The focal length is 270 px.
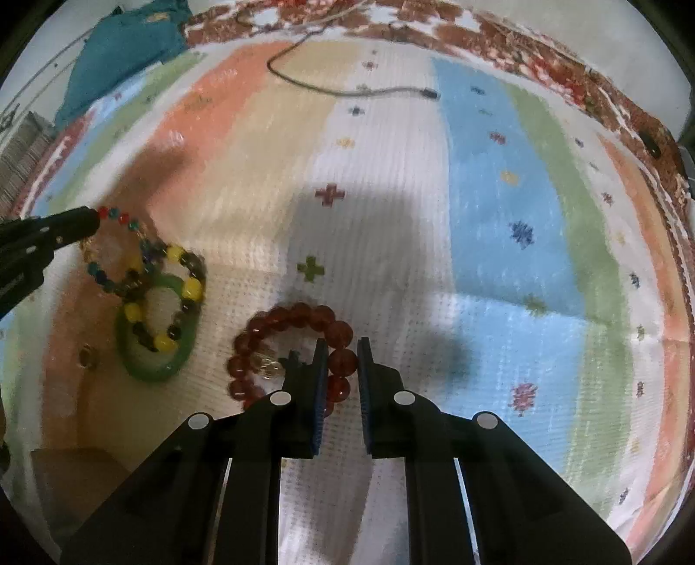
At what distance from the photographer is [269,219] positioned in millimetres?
166

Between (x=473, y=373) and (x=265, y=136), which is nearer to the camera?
(x=473, y=373)

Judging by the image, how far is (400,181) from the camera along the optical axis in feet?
0.581

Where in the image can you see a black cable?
(347, 95)

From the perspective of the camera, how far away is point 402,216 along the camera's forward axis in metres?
0.166

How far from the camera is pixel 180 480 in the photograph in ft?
0.135

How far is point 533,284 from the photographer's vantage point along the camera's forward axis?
148 mm

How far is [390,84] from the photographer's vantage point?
234mm

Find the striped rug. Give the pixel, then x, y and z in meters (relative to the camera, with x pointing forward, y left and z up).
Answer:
(478, 217), at (0.167, -0.092, 0.047)

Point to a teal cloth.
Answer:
(122, 48)

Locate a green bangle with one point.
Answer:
[130,361]

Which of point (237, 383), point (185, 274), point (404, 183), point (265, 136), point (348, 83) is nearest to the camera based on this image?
point (237, 383)

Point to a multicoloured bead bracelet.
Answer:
[126, 222]

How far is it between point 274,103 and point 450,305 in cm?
24.7

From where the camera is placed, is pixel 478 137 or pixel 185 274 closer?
pixel 185 274

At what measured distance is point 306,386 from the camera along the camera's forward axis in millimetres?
85

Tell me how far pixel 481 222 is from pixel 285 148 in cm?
16.0

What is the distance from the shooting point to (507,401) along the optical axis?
0.124 metres

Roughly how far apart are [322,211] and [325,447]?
139mm

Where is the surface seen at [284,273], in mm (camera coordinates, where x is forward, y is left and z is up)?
(152, 36, 7)

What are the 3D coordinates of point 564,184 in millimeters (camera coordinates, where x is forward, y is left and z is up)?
(193, -226, 104)

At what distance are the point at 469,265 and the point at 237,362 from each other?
145 millimetres

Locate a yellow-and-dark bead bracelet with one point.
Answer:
[187, 287]
